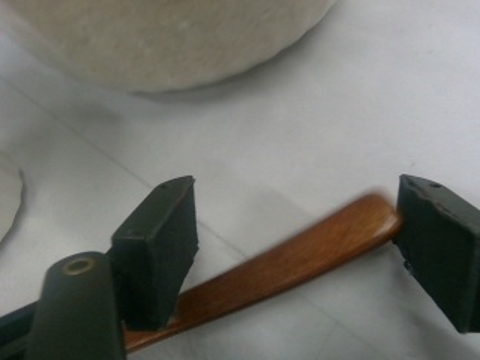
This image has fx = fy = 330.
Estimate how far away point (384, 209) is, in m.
0.09
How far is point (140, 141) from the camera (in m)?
0.14
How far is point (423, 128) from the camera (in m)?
0.12
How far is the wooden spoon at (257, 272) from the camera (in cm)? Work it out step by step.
Physical size ≈ 1.3 cm
Opposite edges: (250, 259), (269, 295)
Apparent size = √((269 - 250)² + (295 - 259)²) = 41 px
Depth = focal length × physical size / apparent size = 330 × 1.3 / 41 = 10.5 cm
